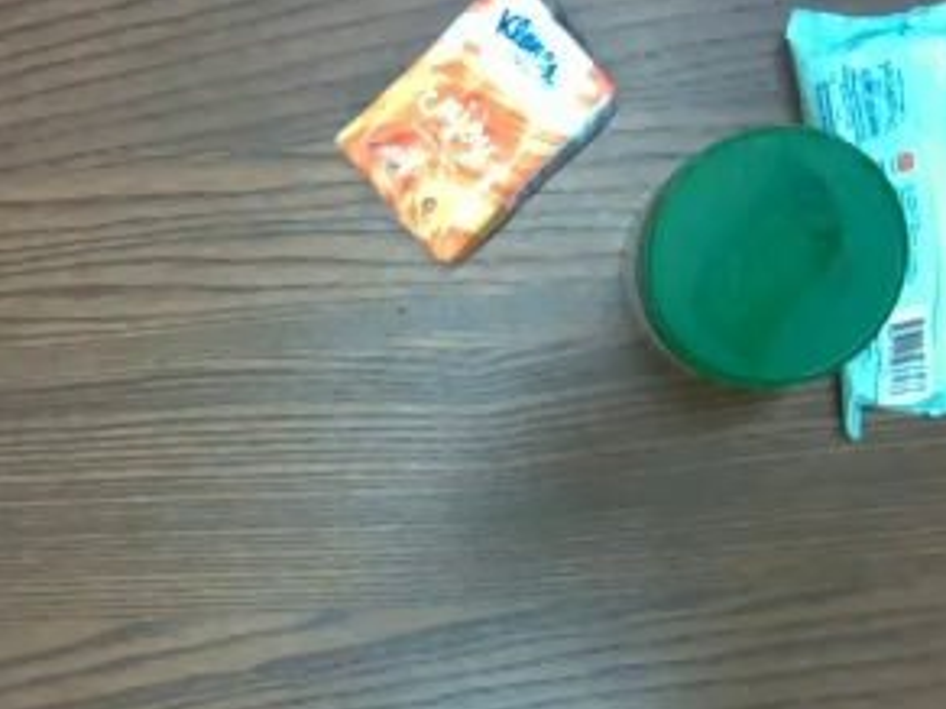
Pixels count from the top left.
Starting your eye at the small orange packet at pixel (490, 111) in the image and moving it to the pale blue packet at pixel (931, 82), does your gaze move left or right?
right
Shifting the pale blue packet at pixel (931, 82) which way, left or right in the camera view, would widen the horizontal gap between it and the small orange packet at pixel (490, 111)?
right
